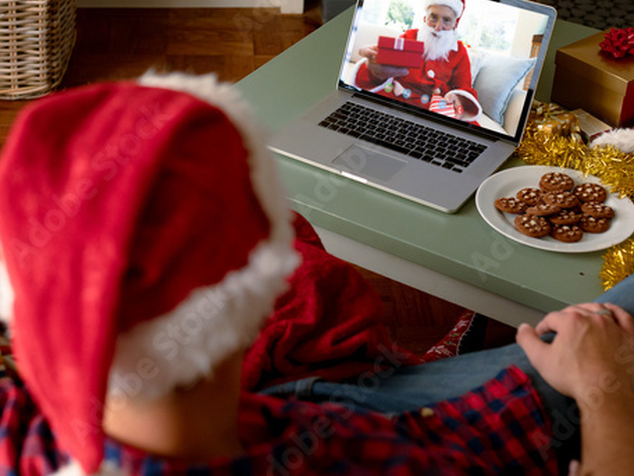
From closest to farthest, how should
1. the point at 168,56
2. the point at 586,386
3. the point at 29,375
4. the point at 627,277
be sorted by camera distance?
1. the point at 29,375
2. the point at 586,386
3. the point at 627,277
4. the point at 168,56

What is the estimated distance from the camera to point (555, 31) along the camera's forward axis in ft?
6.84

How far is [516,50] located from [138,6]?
177 centimetres

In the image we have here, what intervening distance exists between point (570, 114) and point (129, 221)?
130cm

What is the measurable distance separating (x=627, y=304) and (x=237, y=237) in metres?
0.75

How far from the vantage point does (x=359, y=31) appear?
179 cm

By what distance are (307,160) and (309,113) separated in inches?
5.8

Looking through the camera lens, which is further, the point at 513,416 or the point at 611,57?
the point at 611,57

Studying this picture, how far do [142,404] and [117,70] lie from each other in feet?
7.33

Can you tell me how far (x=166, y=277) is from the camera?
618 mm

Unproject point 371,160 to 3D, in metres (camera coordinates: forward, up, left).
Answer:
(1.67, 0.12, -0.09)

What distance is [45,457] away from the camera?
0.71m

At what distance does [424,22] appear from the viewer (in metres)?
1.73

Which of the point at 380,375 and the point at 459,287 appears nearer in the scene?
the point at 380,375

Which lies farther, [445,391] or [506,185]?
[506,185]

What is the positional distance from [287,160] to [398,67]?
269 millimetres

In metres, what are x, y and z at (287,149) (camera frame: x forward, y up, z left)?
(1.68, 0.14, 0.05)

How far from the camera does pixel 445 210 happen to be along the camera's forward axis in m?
1.57

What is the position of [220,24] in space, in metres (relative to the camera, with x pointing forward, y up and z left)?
(3.08, 0.64, 0.29)

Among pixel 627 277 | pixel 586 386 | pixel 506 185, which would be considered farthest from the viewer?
pixel 506 185

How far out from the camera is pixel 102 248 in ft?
1.90

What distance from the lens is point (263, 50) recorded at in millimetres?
2943

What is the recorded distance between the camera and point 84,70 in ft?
9.14
